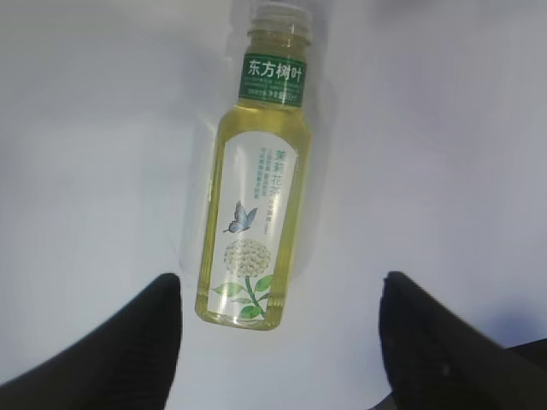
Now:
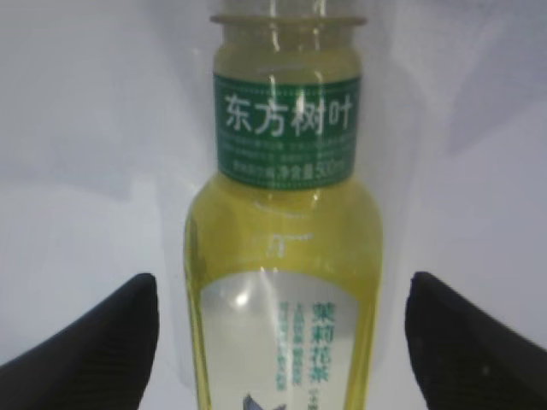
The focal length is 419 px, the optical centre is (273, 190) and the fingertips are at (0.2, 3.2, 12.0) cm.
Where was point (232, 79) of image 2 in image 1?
[253, 53]
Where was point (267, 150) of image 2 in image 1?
[264, 83]
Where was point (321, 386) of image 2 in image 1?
[275, 199]
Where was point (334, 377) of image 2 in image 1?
[282, 194]
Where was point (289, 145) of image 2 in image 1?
[274, 81]
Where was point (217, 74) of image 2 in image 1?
[246, 53]
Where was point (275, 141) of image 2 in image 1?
[268, 79]
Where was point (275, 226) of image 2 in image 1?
[263, 115]
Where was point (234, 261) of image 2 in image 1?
[243, 128]
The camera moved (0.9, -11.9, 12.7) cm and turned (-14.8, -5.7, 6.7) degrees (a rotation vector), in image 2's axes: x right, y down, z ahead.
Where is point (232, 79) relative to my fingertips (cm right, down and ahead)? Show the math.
Same point in image 1: (253, 53)
Lens distortion: small
Corrected for the turn = (253, 53) rotated by (14.8, 5.7, -6.7) degrees = (270, -79)
Disparity in y = -79 - 79 = -158 px
Pixels from centre = -79 - 190 = -269 px
Depth = (focal length · move down - pixels from centre · move ahead) / disparity = (419 · (-11.9) - (-269) · 12.7) / (-158) = (-4986.1 - (-3416.3)) / (-158) = -1569.8 / (-158) = 9.9 cm
Right of the camera = (x - centre x) · depth / focal length = (232 - 273) · 9.9 / 419 = -1.0 cm
Down from the camera = (y - centre y) · depth / focal length = (79 - 190) · 9.9 / 419 = -2.6 cm
From the fingertips = (right, down, depth) - fingertips = (-1.0, -2.6, 9.9) - (0.2, 3.2, 12.0) = (-1.2, -5.8, -2.1) cm
Between the fingers? no
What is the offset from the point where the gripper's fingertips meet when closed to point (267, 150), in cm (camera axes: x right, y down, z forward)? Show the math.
Same point in image 1: (264, 83)
Lens distortion: small
Corrected for the turn = (264, 83) rotated by (14.8, 5.7, -6.7) degrees = (287, -44)
Disparity in y = -44 - 150 = -194 px
Pixels from centre = -44 - 190 = -234 px
Depth = (focal length · move down - pixels from centre · move ahead) / disparity = (419 · (-11.9) - (-234) · 12.7) / (-194) = (-4986.1 - (-2971.8)) / (-194) = -2014.3 / (-194) = 10.4 cm
Right of the camera = (x - centre x) · depth / focal length = (267 - 273) · 10.4 / 419 = -0.1 cm
Down from the camera = (y - centre y) · depth / focal length = (150 - 190) · 10.4 / 419 = -1.0 cm
From the fingertips = (right, down, depth) - fingertips = (-0.1, -1.0, 10.4) - (0.2, 3.2, 12.0) = (-0.3, -4.2, -1.6) cm
Between the fingers? no
